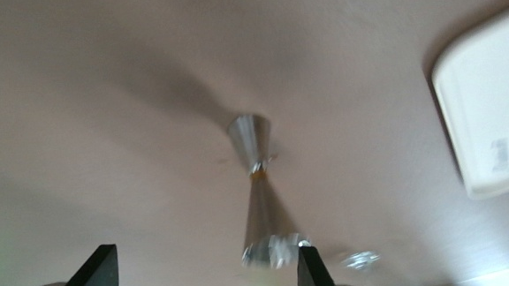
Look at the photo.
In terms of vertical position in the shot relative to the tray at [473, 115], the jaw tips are further down.
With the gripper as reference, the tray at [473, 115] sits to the right.
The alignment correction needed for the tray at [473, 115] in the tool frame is 247 millimetres right and 71 millimetres up.
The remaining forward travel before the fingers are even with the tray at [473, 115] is 172 millimetres.
